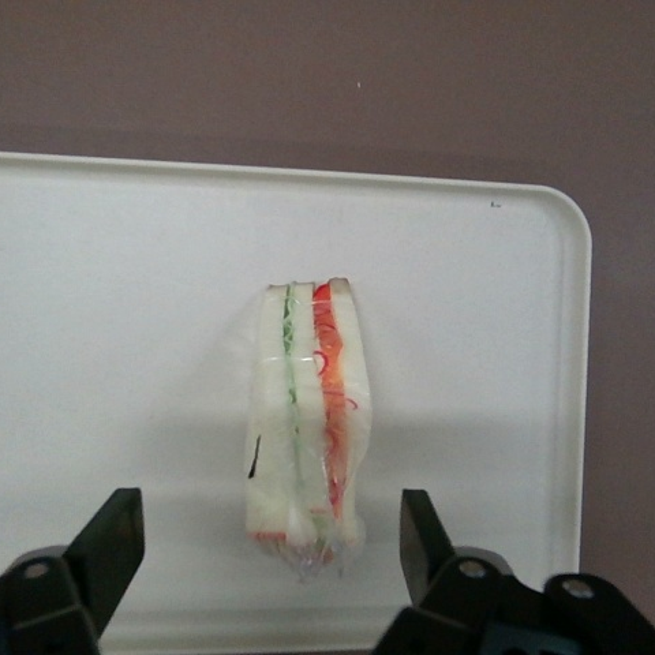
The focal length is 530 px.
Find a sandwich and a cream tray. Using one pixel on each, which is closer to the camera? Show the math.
Sandwich: pixel (304, 425), depth ≈ 22.8 cm
Cream tray: pixel (40, 343), depth ≈ 28.2 cm
Depths: 22.8 < 28.2
Closer to the camera: sandwich
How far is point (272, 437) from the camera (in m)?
0.231
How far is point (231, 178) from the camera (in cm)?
29.1
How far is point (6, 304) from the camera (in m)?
0.280
